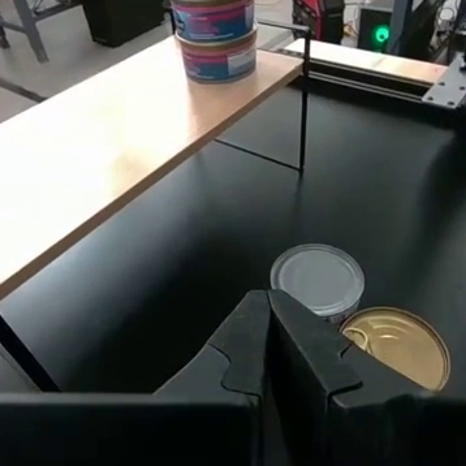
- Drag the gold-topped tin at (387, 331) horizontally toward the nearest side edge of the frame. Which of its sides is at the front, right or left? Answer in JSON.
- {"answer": "right"}
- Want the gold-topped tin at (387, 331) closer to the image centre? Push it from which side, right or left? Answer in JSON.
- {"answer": "right"}
